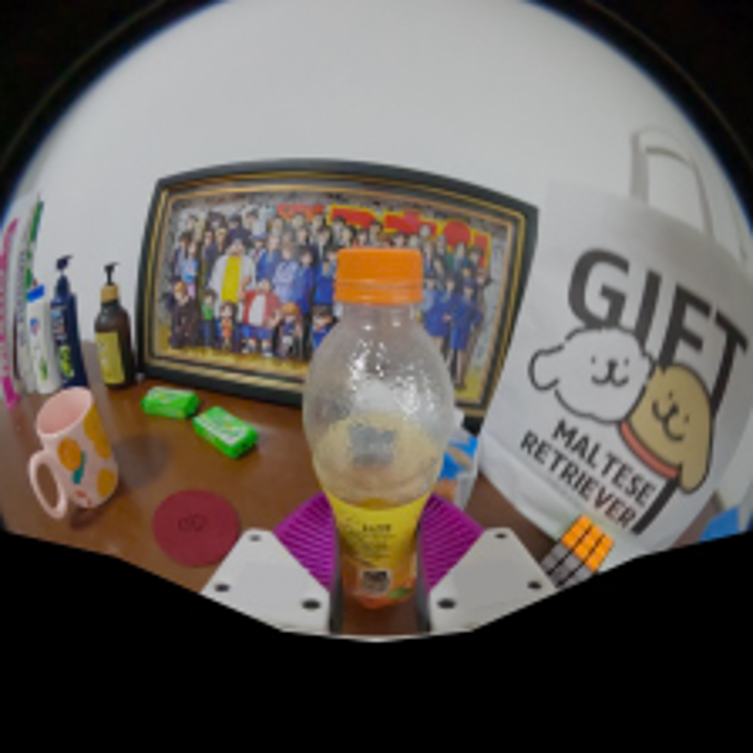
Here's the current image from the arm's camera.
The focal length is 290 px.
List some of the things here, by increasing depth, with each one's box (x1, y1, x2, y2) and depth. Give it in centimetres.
rubik's cube: [541, 514, 612, 588]; 16.9 cm
red round coaster: [151, 491, 239, 565]; 19.8 cm
green packet: [192, 407, 259, 457]; 30.7 cm
green packet: [141, 387, 198, 420]; 32.0 cm
framed picture: [138, 161, 538, 427]; 36.9 cm

